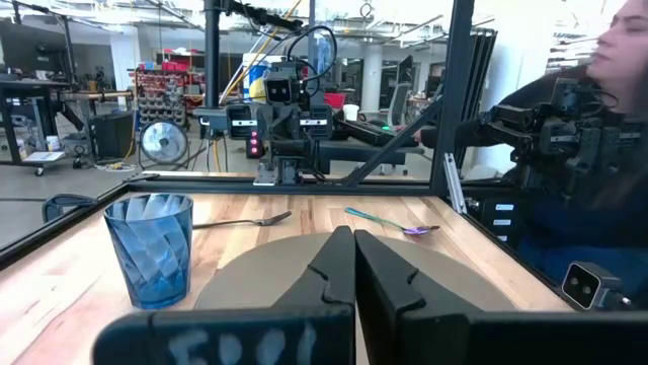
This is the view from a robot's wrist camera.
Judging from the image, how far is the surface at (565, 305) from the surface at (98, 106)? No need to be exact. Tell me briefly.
Roughly 5.38 m in a straight line.

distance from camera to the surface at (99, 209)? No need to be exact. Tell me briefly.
About 0.64 m from the camera.

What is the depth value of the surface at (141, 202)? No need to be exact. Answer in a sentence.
I'd estimate 0.40 m.

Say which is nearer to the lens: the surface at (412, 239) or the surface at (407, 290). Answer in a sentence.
The surface at (407, 290) is nearer the lens.

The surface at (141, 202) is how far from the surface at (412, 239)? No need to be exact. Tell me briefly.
roughly 0.42 m

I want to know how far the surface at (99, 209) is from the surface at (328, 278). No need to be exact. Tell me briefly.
Roughly 0.73 m in a straight line.

